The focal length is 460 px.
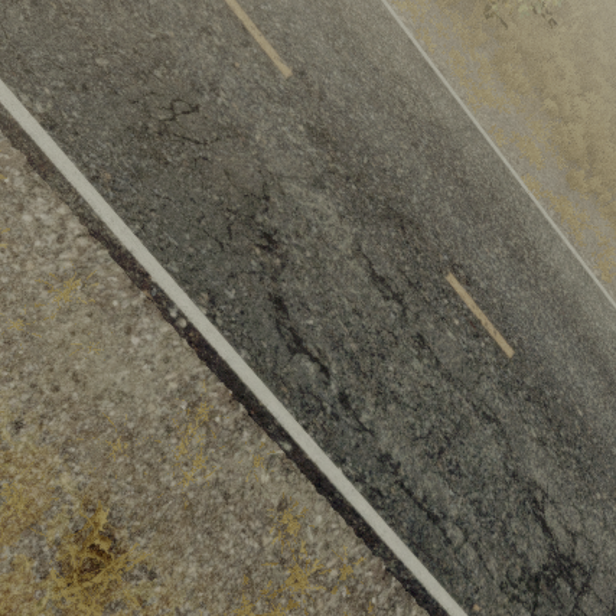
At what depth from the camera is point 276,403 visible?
576 cm

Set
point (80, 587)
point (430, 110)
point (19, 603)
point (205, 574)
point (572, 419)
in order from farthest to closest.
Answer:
point (430, 110)
point (572, 419)
point (205, 574)
point (19, 603)
point (80, 587)

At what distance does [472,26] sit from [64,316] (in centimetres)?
1098

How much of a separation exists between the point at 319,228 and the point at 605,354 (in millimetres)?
6567

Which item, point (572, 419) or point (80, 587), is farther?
point (572, 419)

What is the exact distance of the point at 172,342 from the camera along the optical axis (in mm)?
5536

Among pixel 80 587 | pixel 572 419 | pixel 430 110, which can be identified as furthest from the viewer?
pixel 430 110

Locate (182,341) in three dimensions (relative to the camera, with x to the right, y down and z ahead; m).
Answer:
(-1.46, 0.37, 5.57)

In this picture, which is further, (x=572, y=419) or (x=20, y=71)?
(x=572, y=419)

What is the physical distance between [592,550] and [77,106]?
979 centimetres

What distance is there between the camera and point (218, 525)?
207 inches

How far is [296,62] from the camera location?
23.9 ft

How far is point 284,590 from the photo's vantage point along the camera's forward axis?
17.7 ft

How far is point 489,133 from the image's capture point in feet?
31.6

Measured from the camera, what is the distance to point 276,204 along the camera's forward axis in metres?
6.43

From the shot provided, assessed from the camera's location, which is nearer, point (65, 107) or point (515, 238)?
point (65, 107)

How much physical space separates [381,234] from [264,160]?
208cm

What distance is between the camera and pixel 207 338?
18.4 feet

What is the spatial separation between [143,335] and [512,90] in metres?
10.2

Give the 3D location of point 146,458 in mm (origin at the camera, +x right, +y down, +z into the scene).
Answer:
(-1709, 1589, 5137)

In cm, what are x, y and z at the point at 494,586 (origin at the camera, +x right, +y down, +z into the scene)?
(258, 381, 638)

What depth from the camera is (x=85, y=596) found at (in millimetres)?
4614

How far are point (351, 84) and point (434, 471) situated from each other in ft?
20.8
